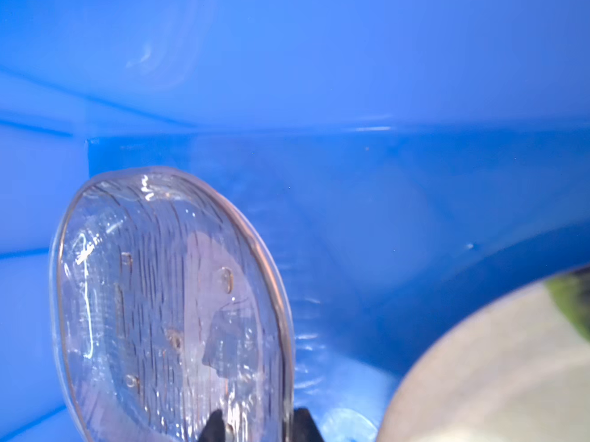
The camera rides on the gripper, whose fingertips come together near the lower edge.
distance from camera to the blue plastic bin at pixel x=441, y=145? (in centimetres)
8.7 centimeters
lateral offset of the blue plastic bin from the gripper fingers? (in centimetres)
right 5.3 centimeters
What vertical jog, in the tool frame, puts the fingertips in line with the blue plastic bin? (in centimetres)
up 7.6 centimeters
